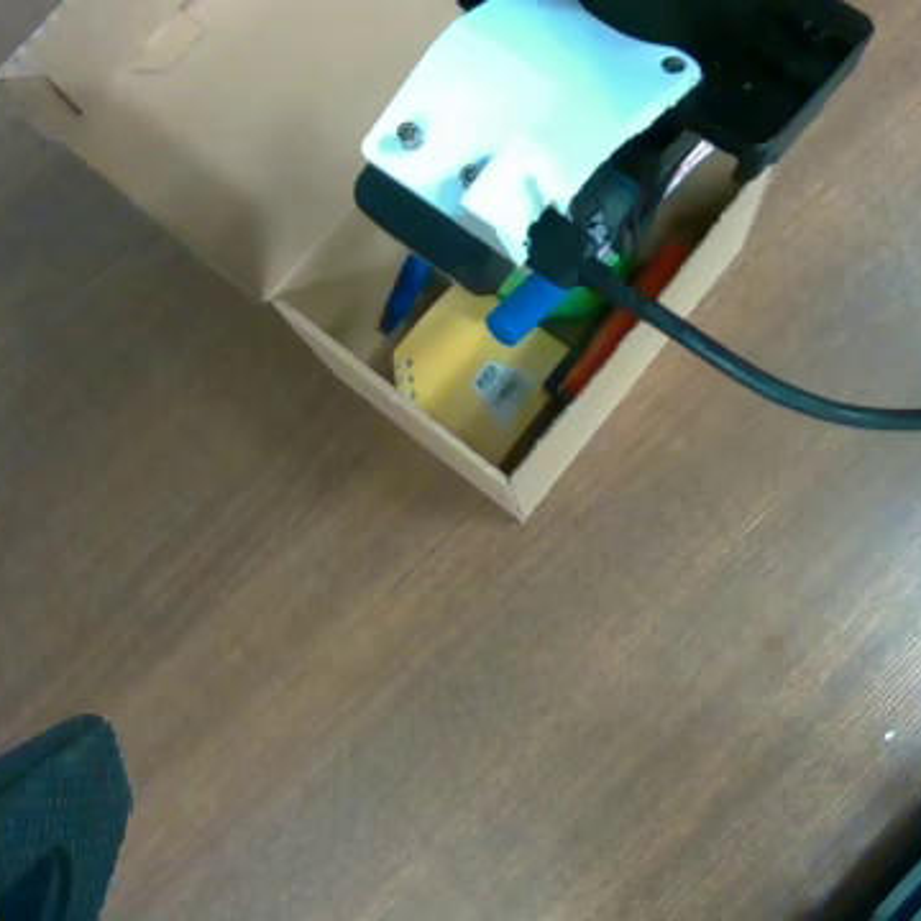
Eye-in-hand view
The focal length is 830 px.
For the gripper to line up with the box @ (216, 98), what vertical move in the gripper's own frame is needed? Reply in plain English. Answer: Around 5.5 centimeters up, I think.
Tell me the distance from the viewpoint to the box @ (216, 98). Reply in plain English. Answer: Roughly 37.5 centimeters.
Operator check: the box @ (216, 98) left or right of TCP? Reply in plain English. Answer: My answer: left.
